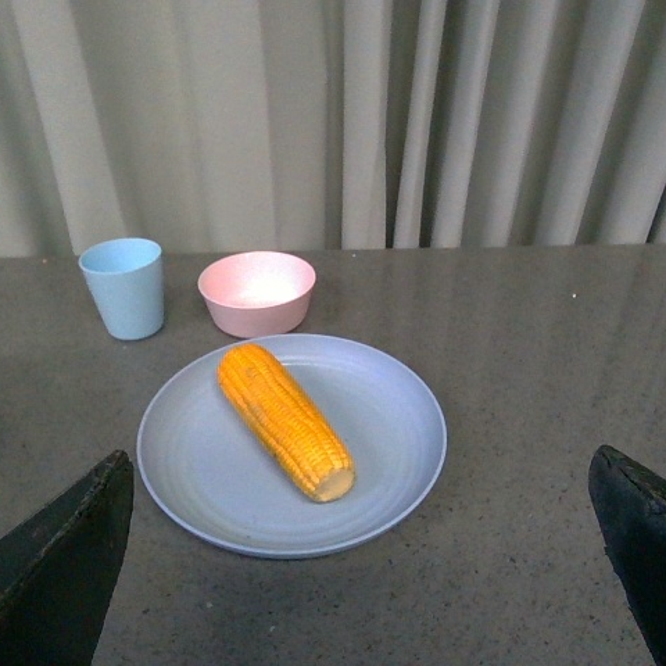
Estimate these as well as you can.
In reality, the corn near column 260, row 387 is 2 in wide.
